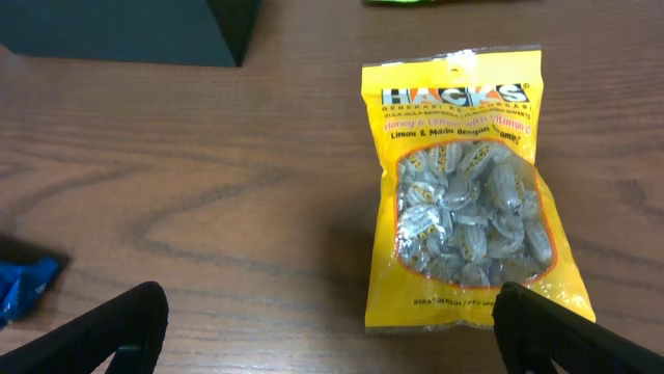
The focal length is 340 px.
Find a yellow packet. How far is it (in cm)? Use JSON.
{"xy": [471, 234], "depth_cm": 17.6}
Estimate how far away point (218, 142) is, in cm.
24.0
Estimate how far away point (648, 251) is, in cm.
19.0
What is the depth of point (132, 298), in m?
0.08
